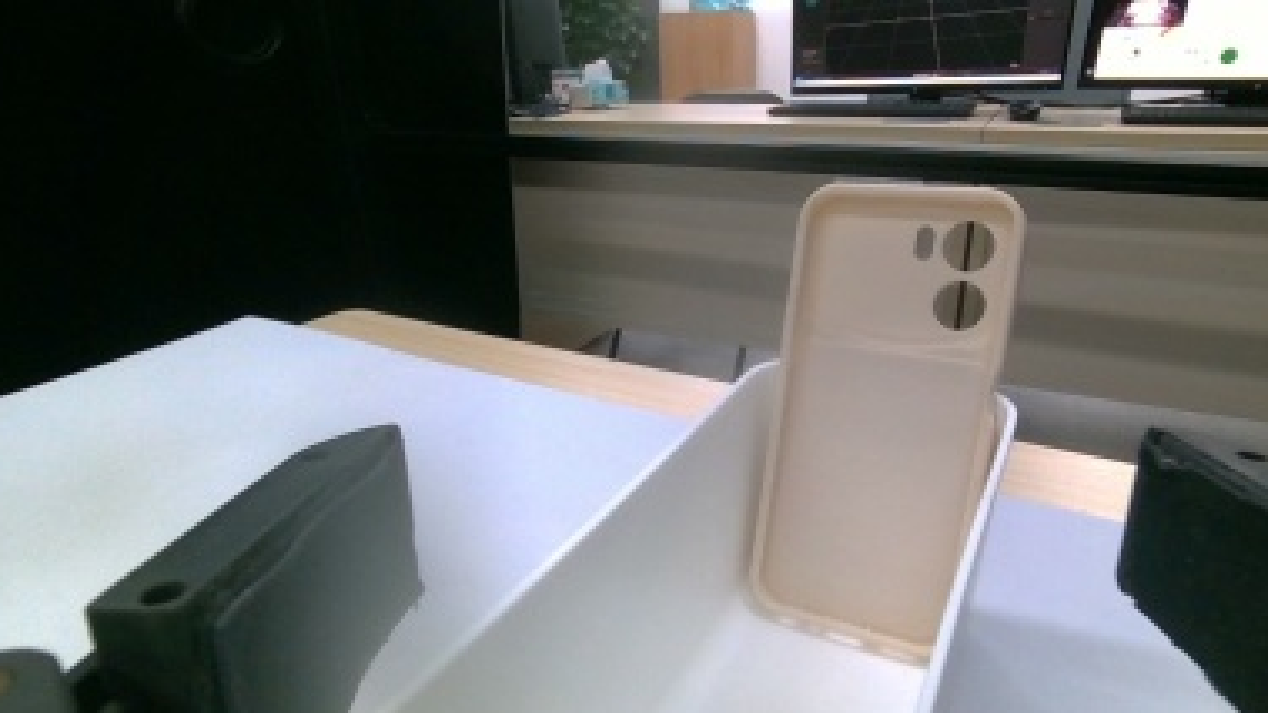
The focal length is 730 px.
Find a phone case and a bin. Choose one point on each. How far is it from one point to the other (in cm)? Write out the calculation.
Phone case: pixel (894, 416), depth: about 27.4 cm
Bin: pixel (660, 553), depth: about 23.0 cm
Offset across the image: about 9.6 cm
Depth offset = 27.4 - 23.0 = 4.4 cm
Straight-line distance = sqrt(offset across the image^2 + depth offset^2) = sqrt(9.6^2 + 4.4^2) = 10.6 cm
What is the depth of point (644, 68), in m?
4.591
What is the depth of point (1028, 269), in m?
1.353
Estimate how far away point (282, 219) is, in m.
1.521
